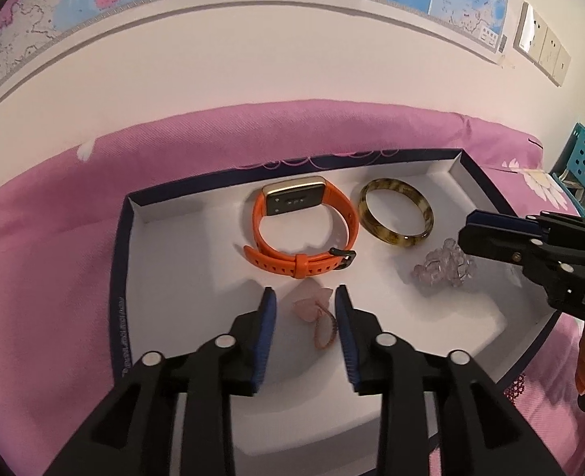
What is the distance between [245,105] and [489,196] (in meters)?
0.24

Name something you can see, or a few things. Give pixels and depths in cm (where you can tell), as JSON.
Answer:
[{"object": "orange smartwatch", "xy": [302, 228], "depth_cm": 16.4}, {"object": "tortoiseshell bangle", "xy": [395, 216]}, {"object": "clear crystal bead bracelet", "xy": [444, 267]}]

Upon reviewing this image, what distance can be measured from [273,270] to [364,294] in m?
0.06

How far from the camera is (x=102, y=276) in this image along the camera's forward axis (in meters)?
0.14

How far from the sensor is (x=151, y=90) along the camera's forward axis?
0.518 ft

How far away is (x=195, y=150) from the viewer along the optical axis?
0.629 ft

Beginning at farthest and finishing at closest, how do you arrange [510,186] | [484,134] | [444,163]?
[484,134]
[510,186]
[444,163]

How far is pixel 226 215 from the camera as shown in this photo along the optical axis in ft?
0.54

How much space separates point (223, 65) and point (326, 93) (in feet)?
0.33

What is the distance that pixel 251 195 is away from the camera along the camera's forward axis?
6.63 inches

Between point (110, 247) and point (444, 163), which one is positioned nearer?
point (110, 247)

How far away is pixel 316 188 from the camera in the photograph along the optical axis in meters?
0.16

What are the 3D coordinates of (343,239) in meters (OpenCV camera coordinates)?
(0.033, 0.001, 0.161)

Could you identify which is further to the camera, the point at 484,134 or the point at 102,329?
the point at 484,134

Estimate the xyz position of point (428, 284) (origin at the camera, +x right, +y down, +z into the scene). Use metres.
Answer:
(0.089, 0.031, 0.145)

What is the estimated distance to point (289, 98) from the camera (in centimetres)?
20.2

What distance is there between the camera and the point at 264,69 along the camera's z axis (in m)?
0.17

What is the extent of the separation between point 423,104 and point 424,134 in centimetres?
4.0
